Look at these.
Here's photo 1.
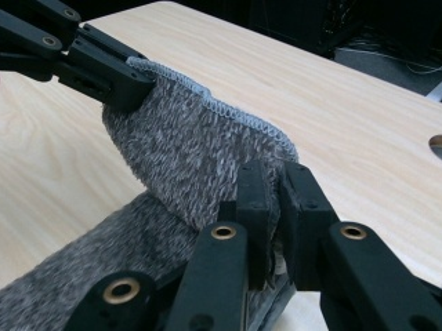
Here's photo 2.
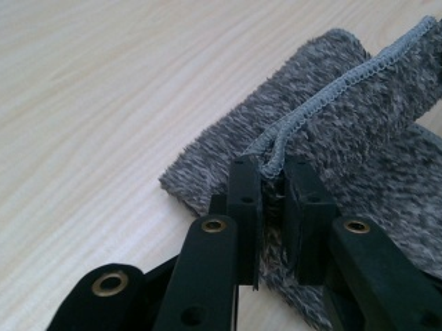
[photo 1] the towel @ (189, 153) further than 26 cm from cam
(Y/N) N
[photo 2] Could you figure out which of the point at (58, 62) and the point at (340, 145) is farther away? the point at (58, 62)
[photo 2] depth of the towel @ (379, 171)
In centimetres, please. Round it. about 16 cm
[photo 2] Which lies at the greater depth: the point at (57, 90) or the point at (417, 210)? the point at (57, 90)
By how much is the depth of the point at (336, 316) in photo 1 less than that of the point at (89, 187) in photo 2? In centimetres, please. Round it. 12 cm
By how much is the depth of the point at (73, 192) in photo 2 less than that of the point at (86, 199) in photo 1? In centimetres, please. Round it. 7 cm
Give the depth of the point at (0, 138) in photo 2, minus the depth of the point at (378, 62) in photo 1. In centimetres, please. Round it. -153 cm
